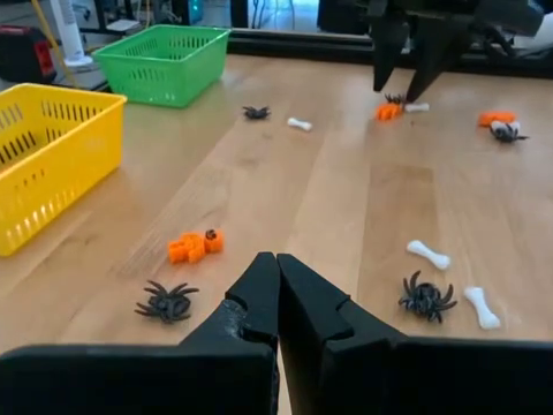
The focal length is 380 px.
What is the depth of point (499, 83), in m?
0.459
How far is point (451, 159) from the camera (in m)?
0.317
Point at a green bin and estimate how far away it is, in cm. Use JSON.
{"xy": [160, 65], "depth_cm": 38.2}
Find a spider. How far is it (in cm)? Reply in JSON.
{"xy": [422, 300], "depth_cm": 19.4}
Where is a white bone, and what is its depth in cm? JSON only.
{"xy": [489, 321], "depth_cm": 18.3}
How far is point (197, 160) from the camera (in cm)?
32.6
